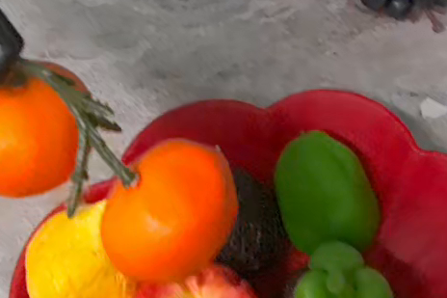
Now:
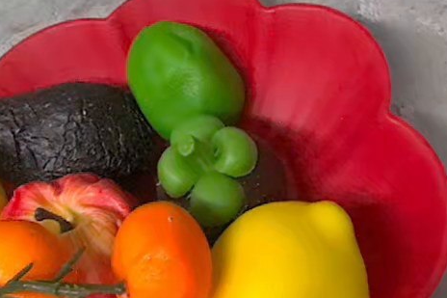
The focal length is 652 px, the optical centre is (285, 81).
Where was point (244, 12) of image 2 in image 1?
[395, 142]
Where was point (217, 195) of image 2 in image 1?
out of view
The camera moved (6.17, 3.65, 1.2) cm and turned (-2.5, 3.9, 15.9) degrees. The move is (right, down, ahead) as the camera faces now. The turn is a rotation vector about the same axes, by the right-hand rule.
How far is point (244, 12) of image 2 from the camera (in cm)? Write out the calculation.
Same point in image 1: (395, 142)
Lens distortion: small
With the camera's turn undone = (395, 142) rotated by (2.5, -3.9, -15.9) degrees = (359, 87)
Disparity in x = 359 - 244 = 115 px
Pixels from centre = 359 - 285 = 74 px
Depth = (focal length * move right - pixels from centre * move ahead) / disparity = (652 * 6.17 - 74 * 1.2) / 115 = (4022.84 - 88.8) / 115 = 3934.04 / 115 = 34.2 cm
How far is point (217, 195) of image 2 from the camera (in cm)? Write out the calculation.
Same point in image 1: out of view, so can't triangulate
Depth by eye: about 26.8 cm
